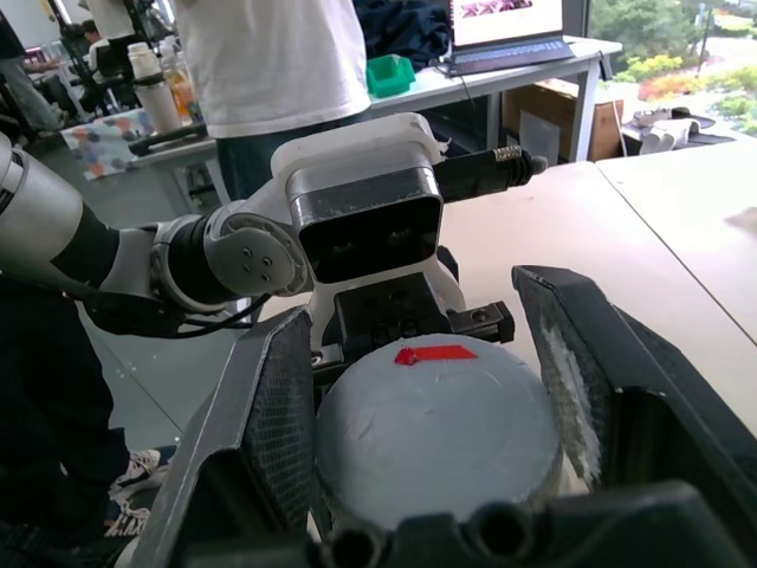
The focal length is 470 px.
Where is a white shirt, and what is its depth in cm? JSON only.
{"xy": [277, 65], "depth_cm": 92.3}
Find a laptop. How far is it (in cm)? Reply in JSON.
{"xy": [511, 23], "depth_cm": 124.1}
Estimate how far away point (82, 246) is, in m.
0.26
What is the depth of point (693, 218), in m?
0.51
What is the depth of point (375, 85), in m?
1.14
